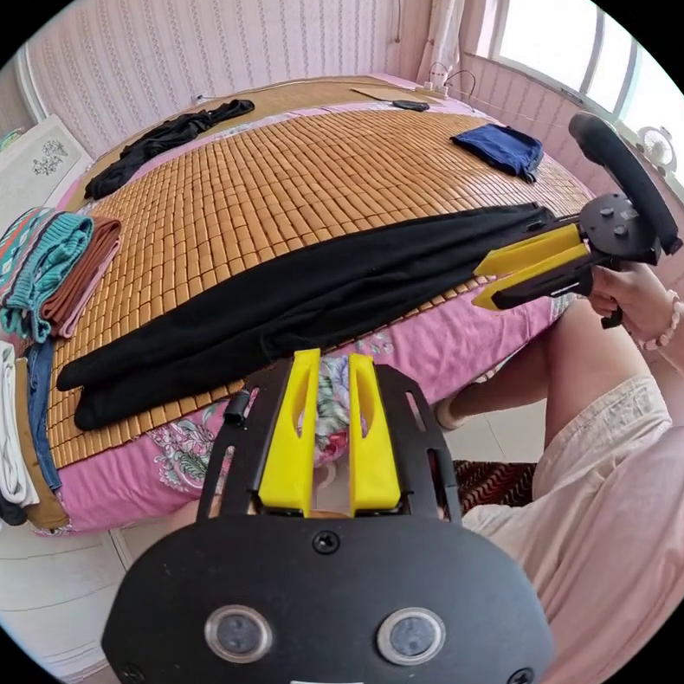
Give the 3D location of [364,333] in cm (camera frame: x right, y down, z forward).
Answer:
(3.1, -1.1, 33.3)

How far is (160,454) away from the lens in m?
0.262

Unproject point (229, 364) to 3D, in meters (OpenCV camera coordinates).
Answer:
(-0.147, 0.029, 0.299)

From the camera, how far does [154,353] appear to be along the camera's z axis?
290mm

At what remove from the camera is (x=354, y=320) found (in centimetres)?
33.0

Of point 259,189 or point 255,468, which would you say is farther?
point 259,189

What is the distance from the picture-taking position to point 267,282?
34.9 cm

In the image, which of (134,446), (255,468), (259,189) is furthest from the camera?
(259,189)

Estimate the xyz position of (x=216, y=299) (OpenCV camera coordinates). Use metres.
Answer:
(-0.188, -0.066, 0.336)

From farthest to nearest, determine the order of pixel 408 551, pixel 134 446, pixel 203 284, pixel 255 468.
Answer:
pixel 203 284
pixel 134 446
pixel 255 468
pixel 408 551

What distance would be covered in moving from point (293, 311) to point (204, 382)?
6.10 inches

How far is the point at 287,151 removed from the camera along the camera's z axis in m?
0.552

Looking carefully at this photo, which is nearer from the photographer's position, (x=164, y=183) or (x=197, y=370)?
(x=197, y=370)

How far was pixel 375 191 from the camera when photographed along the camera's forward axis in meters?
0.470

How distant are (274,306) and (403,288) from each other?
0.187 metres

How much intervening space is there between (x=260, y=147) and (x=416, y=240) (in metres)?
0.578

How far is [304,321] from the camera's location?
0.323 meters

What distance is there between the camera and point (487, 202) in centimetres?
47.3

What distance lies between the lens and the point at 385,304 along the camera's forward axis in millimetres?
340

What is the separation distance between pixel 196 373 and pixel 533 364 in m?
0.685

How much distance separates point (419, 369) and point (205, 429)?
0.301 m

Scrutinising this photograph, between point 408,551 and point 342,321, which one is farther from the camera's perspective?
point 342,321

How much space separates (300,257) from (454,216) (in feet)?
1.079
